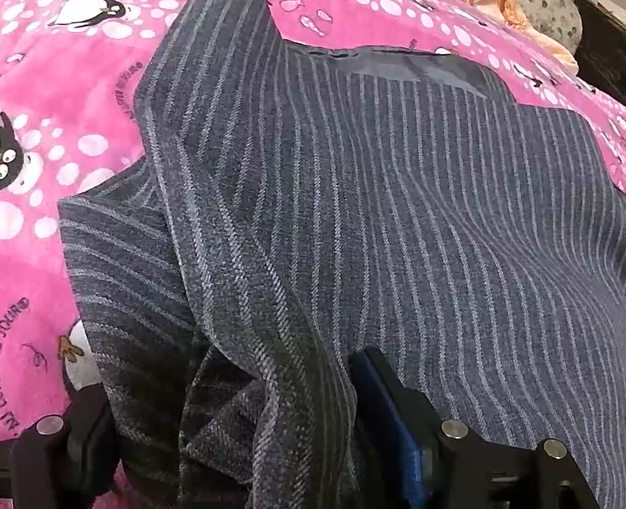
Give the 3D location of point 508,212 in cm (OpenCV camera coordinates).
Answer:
(10.6, -2.3, 18.1)

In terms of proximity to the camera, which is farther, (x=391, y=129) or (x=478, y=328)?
(x=391, y=129)

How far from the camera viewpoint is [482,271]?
146mm

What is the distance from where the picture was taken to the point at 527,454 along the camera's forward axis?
0.070 meters

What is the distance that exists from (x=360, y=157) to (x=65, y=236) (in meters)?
0.120

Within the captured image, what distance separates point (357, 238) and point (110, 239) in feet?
0.277

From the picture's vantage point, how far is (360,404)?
0.324ft

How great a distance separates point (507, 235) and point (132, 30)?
0.774 ft

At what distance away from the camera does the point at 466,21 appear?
360 millimetres

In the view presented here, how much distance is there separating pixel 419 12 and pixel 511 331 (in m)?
0.279

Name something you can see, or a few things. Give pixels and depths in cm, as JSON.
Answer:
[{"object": "large grey pinstriped garment", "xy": [408, 208], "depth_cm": 15.4}]

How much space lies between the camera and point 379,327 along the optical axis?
4.84 inches

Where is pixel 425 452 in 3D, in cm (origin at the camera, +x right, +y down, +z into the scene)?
(2.6, 4.2, 7.1)

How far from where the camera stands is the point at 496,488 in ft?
0.210

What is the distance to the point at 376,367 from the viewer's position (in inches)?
3.97

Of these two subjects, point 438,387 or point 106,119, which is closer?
point 438,387

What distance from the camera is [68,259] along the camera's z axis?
0.097m

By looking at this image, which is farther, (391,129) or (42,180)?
(391,129)
